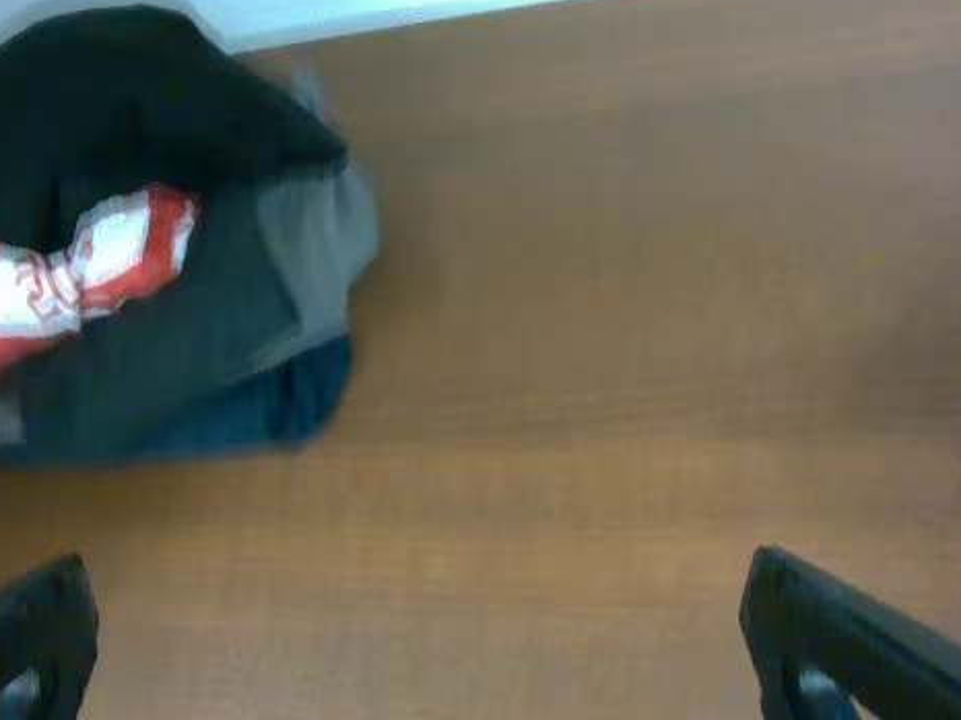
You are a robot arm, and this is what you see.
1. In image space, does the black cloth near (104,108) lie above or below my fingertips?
above
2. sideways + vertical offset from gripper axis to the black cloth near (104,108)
153 mm left; 36 mm up
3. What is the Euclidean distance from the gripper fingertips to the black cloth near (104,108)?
308 mm
